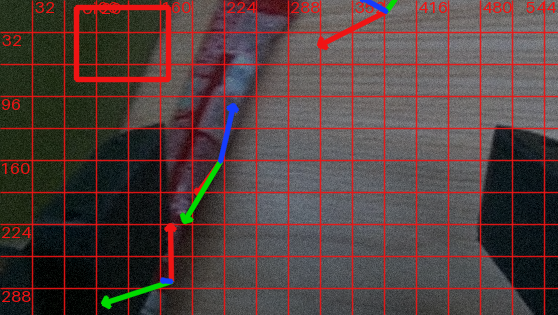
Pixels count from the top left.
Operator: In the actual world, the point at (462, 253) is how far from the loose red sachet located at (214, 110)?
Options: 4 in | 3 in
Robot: 3 in
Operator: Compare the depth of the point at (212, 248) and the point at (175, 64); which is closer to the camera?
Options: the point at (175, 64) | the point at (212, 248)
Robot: the point at (212, 248)
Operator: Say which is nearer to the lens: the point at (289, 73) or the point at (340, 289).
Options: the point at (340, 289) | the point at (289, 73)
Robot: the point at (340, 289)
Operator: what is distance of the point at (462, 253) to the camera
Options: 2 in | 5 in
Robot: 5 in
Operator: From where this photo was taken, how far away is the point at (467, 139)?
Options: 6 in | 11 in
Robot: 6 in
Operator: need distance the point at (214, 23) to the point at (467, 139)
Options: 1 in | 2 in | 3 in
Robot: 3 in
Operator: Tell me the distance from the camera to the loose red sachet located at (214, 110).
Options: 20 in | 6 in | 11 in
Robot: 6 in
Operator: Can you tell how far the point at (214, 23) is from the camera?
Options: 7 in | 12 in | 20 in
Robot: 7 in
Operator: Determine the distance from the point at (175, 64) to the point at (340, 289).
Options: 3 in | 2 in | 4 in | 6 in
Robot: 4 in
